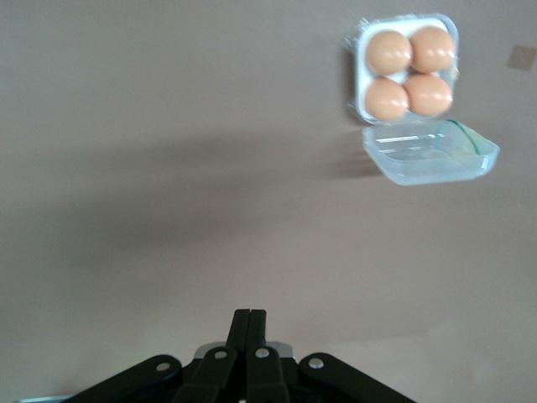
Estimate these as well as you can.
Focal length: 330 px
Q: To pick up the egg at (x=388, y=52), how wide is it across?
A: 44 millimeters
